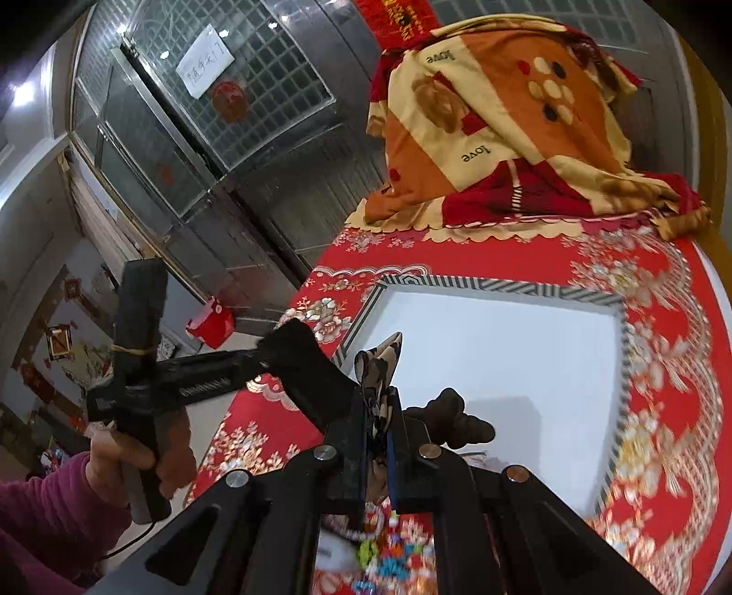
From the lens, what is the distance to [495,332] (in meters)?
0.308

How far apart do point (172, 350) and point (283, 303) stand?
2140 mm

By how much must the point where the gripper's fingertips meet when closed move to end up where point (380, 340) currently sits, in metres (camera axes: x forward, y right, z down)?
(0.255, 0.015, -0.015)

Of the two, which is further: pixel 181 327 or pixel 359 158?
pixel 181 327

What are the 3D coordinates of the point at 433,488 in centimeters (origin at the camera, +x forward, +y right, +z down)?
(7.0, 1.9, 4.7)

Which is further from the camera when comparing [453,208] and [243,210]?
[243,210]

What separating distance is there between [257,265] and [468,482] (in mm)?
1575

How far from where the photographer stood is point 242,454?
0.371 meters

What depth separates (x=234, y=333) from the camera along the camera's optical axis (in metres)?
2.435

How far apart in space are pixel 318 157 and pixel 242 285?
1278 mm

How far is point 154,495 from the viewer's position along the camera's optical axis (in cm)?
14.2

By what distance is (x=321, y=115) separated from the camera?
654 mm

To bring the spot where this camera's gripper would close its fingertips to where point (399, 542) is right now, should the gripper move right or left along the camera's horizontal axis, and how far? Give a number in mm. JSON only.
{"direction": "right", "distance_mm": 28}

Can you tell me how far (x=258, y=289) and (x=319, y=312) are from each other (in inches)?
55.78

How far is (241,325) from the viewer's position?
93.77 inches

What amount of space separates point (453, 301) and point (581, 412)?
0.217m

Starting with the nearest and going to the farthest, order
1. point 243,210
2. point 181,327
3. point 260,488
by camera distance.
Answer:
1. point 260,488
2. point 243,210
3. point 181,327

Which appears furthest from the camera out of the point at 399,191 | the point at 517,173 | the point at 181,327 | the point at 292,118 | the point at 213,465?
the point at 181,327

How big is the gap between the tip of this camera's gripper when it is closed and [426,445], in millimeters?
47

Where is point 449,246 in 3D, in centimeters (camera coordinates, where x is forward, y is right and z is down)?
(44.7, 13.4, -13.1)

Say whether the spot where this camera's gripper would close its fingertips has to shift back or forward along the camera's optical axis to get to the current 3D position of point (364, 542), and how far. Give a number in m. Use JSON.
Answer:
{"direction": "forward", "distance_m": 0.082}

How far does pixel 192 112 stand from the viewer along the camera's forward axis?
736mm

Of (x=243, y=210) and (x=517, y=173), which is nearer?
(x=517, y=173)

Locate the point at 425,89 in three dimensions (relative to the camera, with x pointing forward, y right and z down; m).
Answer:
(0.407, 0.113, -0.466)

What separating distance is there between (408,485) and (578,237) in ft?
1.439

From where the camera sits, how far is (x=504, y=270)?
364mm

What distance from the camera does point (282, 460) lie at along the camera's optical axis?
0.335m
